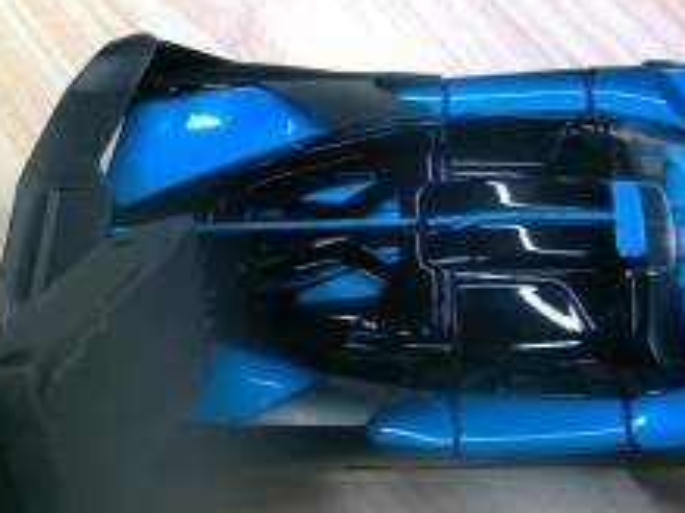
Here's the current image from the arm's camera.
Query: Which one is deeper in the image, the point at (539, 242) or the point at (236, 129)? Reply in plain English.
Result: Of the point at (236, 129) and the point at (539, 242), the one with the larger depth is the point at (236, 129).
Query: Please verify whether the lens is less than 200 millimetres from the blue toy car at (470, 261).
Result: yes
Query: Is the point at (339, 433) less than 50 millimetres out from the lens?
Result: no
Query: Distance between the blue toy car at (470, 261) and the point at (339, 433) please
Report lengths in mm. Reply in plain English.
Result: Between the blue toy car at (470, 261) and the point at (339, 433), the distance is 30 millimetres.
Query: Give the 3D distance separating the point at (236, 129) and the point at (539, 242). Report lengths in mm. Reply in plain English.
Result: The straight-line distance between the point at (236, 129) and the point at (539, 242) is 52 millimetres.
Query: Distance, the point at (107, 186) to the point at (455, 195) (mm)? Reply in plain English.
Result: Measured in 3D, the distance from the point at (107, 186) to the point at (455, 195) is 53 millimetres.
